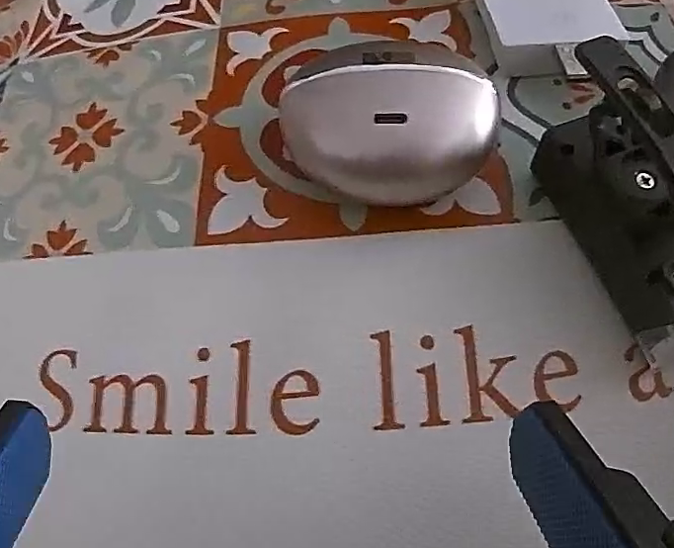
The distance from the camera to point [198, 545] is 13.5 centimetres.
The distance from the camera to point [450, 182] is 16.0 centimetres.
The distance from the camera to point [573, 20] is 18.5 centimetres.
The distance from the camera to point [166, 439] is 14.8 centimetres.
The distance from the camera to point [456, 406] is 14.7 centimetres.
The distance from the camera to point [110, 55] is 22.0 centimetres.
